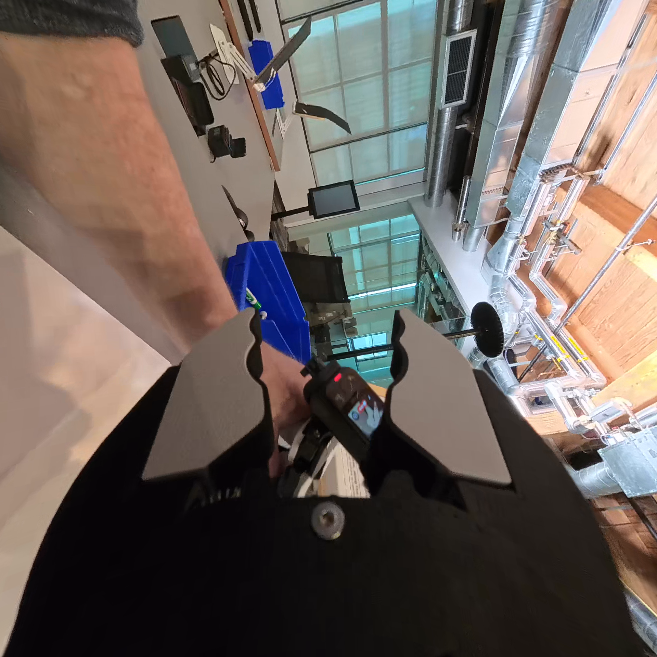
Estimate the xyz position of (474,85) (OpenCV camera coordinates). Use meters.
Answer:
(1.988, -3.317, 3.755)

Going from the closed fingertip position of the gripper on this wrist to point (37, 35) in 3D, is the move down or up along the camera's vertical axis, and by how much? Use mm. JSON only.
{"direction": "up", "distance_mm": 149}

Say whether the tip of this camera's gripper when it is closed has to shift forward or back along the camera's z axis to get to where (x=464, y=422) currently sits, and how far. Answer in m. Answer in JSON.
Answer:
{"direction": "back", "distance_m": 0.071}

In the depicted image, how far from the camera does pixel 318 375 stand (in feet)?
0.650

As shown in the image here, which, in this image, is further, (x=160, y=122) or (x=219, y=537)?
(x=160, y=122)

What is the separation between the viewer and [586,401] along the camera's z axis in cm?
241.1

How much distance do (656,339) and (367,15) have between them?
16.281ft

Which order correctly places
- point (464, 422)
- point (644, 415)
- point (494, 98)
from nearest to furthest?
point (464, 422)
point (644, 415)
point (494, 98)

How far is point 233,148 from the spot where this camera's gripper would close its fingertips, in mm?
928

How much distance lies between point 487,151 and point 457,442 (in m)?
3.981

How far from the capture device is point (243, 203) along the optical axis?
1.014m

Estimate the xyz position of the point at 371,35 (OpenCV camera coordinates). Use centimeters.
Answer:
(58.4, -401.7, 377.8)

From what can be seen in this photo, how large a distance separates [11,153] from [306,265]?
1450 mm

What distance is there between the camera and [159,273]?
223 millimetres

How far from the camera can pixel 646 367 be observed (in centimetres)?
189.6

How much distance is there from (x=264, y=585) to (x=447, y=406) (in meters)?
0.058

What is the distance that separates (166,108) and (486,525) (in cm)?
61.5

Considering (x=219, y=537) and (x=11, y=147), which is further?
(x=11, y=147)

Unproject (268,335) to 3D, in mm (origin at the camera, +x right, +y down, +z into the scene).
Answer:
(-102, 12, 466)

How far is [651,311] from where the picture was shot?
7.683 ft

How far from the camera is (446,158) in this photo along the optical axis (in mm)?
4313

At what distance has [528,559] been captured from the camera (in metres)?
0.048

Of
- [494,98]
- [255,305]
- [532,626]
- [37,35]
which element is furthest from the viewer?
[494,98]

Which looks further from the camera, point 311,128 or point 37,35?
point 311,128

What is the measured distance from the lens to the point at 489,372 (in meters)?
3.653

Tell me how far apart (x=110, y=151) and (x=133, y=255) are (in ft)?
0.225

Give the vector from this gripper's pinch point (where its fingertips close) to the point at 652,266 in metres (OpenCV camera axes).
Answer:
(2.329, -0.436, 1.837)
